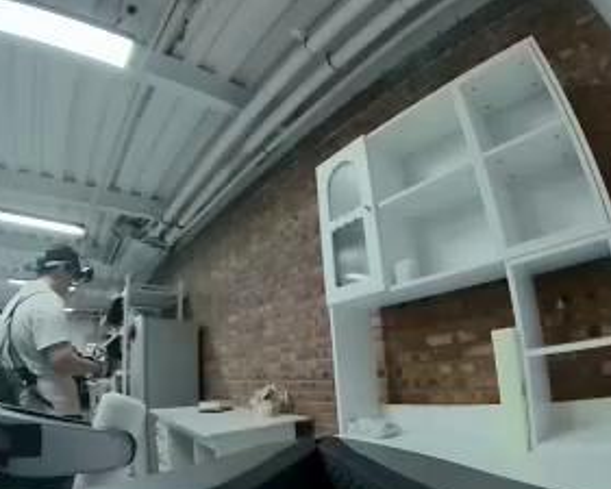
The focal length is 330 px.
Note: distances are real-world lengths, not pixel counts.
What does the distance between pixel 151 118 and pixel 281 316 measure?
176.3 centimetres

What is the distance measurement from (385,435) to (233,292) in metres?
1.76

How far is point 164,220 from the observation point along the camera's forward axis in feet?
9.77

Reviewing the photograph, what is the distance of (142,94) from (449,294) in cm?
226.2

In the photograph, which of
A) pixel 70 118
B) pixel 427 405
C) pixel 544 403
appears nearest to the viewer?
pixel 544 403

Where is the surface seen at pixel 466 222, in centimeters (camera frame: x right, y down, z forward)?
(58.8, -8.7, 112.2)

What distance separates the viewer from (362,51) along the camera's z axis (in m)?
1.58

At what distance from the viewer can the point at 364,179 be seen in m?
1.23

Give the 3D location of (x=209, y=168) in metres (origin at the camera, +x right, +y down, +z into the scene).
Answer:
(-0.691, -0.552, 2.331)

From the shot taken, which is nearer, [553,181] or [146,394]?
[553,181]

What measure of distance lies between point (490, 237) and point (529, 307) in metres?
0.32

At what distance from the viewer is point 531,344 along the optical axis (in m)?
0.73

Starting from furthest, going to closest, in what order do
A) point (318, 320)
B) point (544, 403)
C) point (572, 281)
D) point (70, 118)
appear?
point (70, 118), point (318, 320), point (572, 281), point (544, 403)

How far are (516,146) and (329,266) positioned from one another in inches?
31.13

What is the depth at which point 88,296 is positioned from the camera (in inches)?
146.52

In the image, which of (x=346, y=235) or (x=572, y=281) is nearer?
(x=572, y=281)

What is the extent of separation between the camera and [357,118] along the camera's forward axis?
5.890 feet

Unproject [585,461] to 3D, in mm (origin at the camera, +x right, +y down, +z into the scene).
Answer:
(572, 439, 449)

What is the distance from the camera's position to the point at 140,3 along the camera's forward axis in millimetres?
1509

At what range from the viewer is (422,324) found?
1.25m

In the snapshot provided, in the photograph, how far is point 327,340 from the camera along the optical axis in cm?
165.4

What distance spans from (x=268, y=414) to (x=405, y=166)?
4.742ft

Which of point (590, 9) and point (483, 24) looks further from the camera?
point (483, 24)
